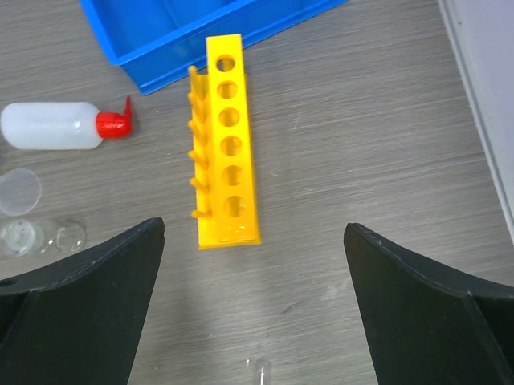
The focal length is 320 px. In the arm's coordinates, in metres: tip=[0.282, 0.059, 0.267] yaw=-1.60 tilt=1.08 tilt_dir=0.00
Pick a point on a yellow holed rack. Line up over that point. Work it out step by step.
Yellow holed rack: pixel (223, 180)
Going straight down, the gripper lands at: (266, 247)
Error right in the image ≈ -0.042 m
Error up in the image ≈ 0.064 m
Image right, in the arm's axes = (cos(yaw), sin(yaw)) = (cos(-1.60), sin(-1.60)) = (-0.029, -1.000)
Image up, in the arm's axes = (-sin(yaw), cos(yaw)) = (1.000, -0.029)
Move = error right · image right + error up · image up = -0.042 · (-0.029, -1.000) + 0.064 · (1.000, -0.029) = (0.065, 0.040) m
Target = tip + move = (0.282, 0.059) + (0.065, 0.040) = (0.347, 0.099) m
Distance to move = √(0.065² + 0.040²) = 0.076 m
Lined up to begin with (within 0.02 m)? 0.076 ≥ 0.02, so no
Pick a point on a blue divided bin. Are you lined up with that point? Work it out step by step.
Blue divided bin: pixel (161, 23)
Going straight down, the gripper lands at: (266, 247)
Error right in the image ≈ -0.153 m
Error up in the image ≈ 0.318 m
Image right, in the arm's axes = (cos(yaw), sin(yaw)) = (cos(-1.60), sin(-1.60)) = (-0.029, -1.000)
Image up, in the arm's axes = (-sin(yaw), cos(yaw)) = (1.000, -0.029)
Move = error right · image right + error up · image up = -0.153 · (-0.029, -1.000) + 0.318 · (1.000, -0.029) = (0.322, 0.144) m
Target = tip + move = (0.282, 0.059) + (0.322, 0.144) = (0.604, 0.203) m
Distance to move = √(0.322² + 0.144²) = 0.353 m
Lined up (within 0.02 m)? 0.353 ≥ 0.02, so no
